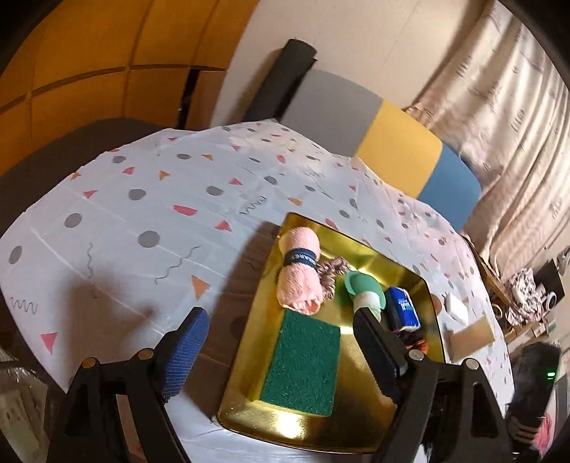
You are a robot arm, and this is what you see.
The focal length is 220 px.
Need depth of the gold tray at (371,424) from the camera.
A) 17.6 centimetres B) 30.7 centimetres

A

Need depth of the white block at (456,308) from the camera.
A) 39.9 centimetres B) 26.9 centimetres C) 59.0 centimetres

A

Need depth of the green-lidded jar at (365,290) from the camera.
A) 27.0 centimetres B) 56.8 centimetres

A

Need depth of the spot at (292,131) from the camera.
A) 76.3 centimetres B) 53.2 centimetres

A

